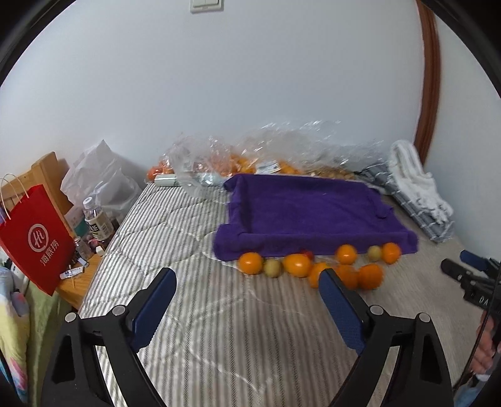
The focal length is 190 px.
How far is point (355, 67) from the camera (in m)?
0.382
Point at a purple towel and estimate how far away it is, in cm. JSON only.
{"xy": [279, 215], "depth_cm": 36.4}
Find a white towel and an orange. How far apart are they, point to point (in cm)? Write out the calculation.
White towel: at (404, 153), depth ~ 40.1 cm
Orange: at (249, 262), depth ~ 24.8 cm
Gap across the image ~ 51.5 cm
Depth gap = 40.1 - 24.8 = 15.3 cm
Straight-line distance = sqrt(gap across the image**2 + depth gap**2) = sqrt(51.5**2 + 15.3**2) = 53.7 cm
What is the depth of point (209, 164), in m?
0.444
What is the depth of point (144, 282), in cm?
23.6
